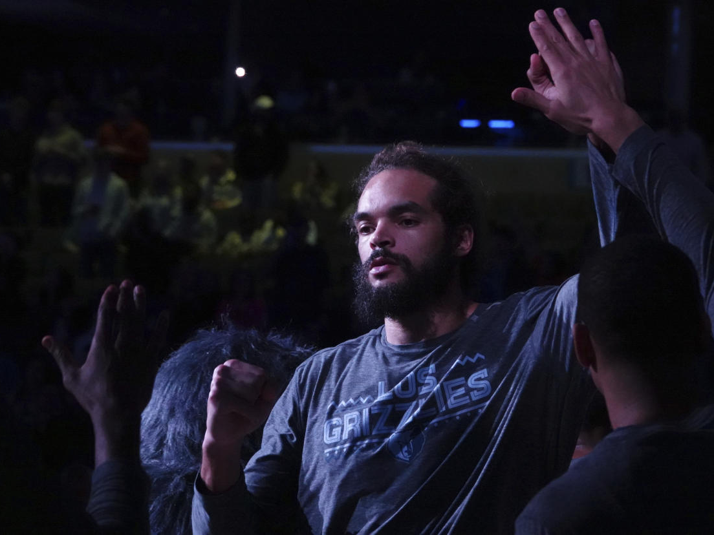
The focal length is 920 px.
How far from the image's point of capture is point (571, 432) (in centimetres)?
188

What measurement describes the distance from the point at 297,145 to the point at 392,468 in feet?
27.5

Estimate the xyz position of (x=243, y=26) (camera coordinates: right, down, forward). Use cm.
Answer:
(-174, -369, 1417)

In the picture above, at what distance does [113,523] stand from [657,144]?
3.27 ft

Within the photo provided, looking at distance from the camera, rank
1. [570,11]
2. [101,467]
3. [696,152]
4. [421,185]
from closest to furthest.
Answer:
[101,467]
[421,185]
[696,152]
[570,11]

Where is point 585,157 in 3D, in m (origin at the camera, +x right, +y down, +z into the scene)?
(2.44, -1.18, 9.83)

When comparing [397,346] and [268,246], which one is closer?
[397,346]

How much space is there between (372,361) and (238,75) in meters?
10.0

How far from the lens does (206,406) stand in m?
2.21

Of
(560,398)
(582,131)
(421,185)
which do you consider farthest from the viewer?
(421,185)

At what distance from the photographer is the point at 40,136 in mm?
8349

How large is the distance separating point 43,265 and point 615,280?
7.36 meters

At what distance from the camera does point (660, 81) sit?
12.3 meters

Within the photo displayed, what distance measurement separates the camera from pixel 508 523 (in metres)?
1.78

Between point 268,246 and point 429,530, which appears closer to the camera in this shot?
point 429,530

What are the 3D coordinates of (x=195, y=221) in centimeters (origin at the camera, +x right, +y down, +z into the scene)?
(-136, -38, 779)

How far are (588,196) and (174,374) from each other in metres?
7.73

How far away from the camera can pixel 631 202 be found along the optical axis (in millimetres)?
1625

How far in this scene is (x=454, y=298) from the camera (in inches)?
85.0

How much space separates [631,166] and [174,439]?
126cm

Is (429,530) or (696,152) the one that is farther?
(696,152)

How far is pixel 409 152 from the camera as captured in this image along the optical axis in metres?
2.37

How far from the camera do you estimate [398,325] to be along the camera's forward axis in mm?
2093
